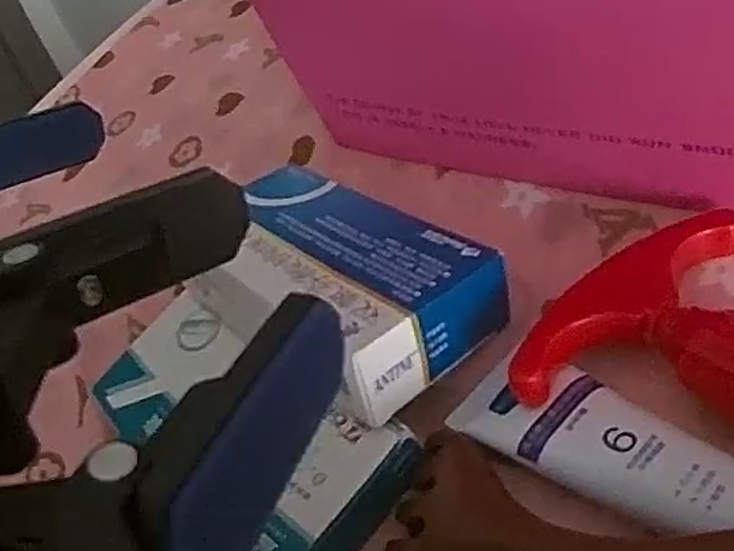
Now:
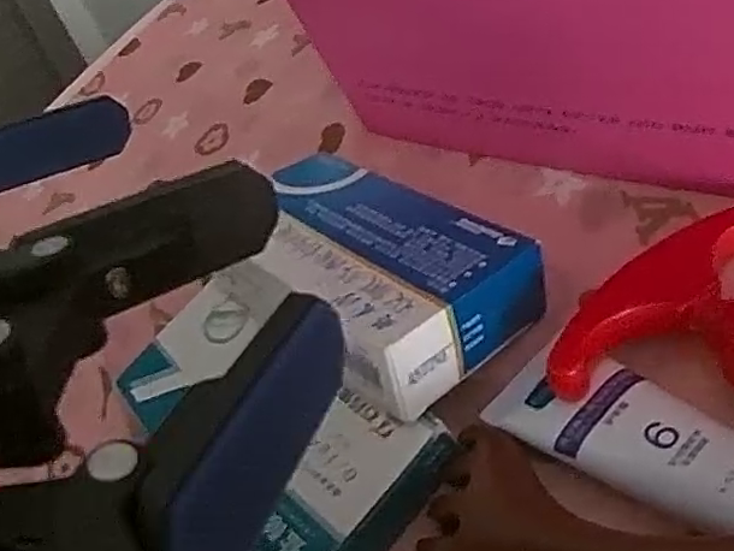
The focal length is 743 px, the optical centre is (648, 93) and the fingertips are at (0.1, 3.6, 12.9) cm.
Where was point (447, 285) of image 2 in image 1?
[412, 294]
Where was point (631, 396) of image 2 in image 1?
[590, 402]
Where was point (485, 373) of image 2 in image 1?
[450, 380]
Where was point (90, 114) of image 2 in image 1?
[66, 119]
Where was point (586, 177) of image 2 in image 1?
[548, 190]
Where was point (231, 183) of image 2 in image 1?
[205, 190]
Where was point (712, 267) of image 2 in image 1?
[670, 277]
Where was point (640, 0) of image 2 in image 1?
[598, 19]
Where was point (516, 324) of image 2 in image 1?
[480, 332]
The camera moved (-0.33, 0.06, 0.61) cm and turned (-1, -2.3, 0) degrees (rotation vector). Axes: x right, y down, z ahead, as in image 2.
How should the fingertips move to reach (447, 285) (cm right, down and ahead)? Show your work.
In image 1: (412, 294)
Lens distortion: too large to triangulate
Depth by eye ~ 18.5 cm
Right of the camera ~ -5.3 cm
Down from the camera ~ 5.0 cm
From the fingertips = (right, down, depth) - fingertips = (-5.3, 5.0, 18.5) - (0.1, 3.6, 12.9) = (-5.4, 1.4, 5.6) cm
Between the fingers? no
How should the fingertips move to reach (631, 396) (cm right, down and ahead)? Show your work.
In image 1: (590, 402)
Lens distortion: too large to triangulate
Depth by eye ~ 17.1 cm
Right of the camera ~ -0.4 cm
Down from the camera ~ 7.4 cm
From the fingertips = (right, down, depth) - fingertips = (-0.4, 7.4, 17.1) - (0.1, 3.6, 12.9) = (-0.5, 3.8, 4.2) cm
Between the fingers? no
